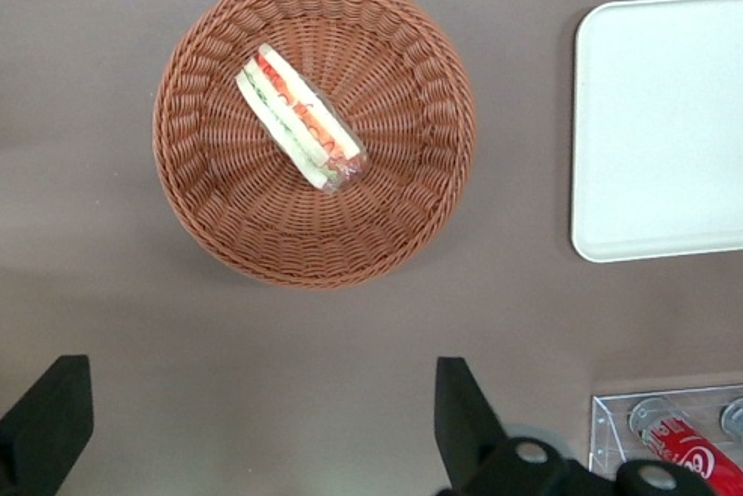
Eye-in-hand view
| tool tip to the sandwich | 13.3 inches |
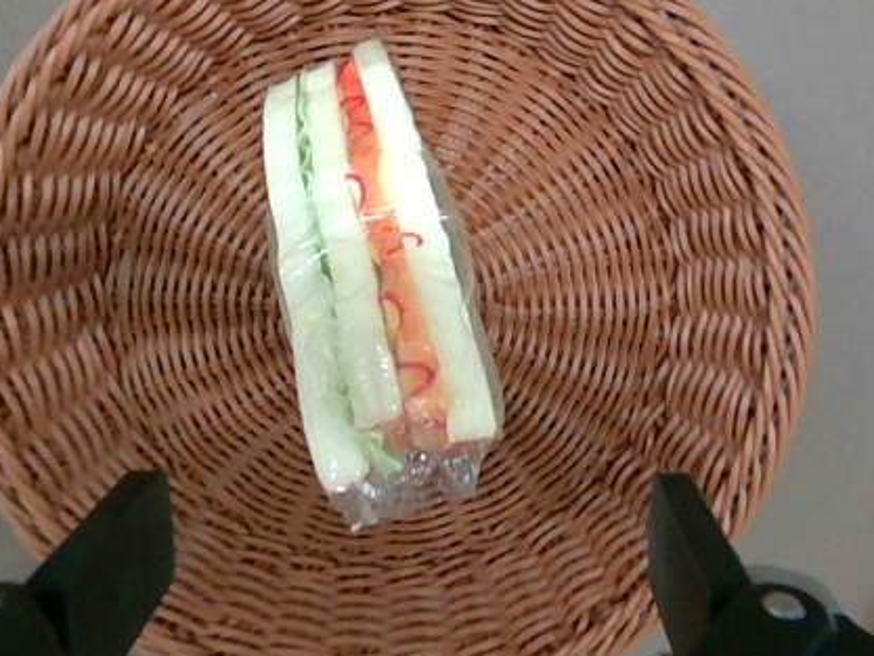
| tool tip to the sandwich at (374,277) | 2.9 inches |
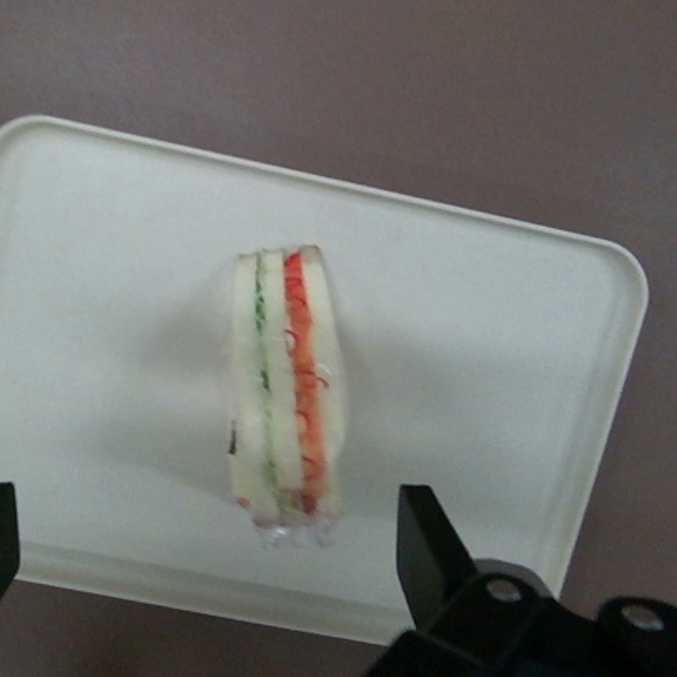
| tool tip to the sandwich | 5.8 inches |
